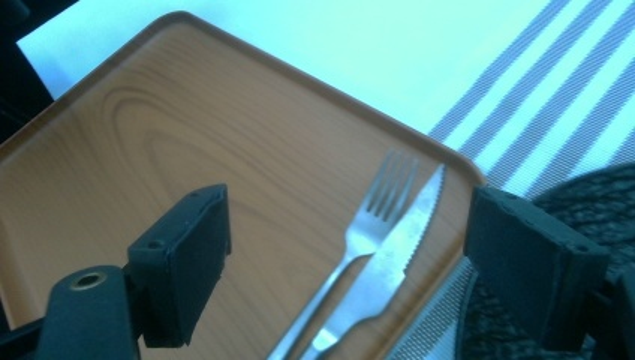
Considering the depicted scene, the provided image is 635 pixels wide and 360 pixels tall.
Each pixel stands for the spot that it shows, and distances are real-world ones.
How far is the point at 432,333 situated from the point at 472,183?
85mm

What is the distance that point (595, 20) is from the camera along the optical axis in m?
0.228

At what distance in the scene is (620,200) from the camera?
0.506ft

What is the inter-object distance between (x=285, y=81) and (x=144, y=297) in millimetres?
230

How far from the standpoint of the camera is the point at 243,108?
0.878ft

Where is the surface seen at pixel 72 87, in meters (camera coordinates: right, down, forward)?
(-0.248, -0.093, 0.327)

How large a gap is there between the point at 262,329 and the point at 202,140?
15.3 centimetres

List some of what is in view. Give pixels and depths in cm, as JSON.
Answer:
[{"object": "steel fork", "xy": [360, 231], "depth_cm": 19.3}]

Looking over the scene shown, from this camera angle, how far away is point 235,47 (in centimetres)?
30.5

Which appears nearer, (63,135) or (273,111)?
(273,111)

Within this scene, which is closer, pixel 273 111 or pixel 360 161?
pixel 360 161

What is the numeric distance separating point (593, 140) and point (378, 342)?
0.169 m

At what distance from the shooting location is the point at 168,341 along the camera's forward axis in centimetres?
6.9

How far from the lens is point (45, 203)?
27.2 cm

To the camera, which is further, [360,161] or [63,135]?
[63,135]

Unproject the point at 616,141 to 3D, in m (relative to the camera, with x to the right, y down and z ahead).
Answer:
(0.170, -0.022, 0.184)

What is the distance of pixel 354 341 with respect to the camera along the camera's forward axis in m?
0.166

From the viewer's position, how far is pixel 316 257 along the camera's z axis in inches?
7.66
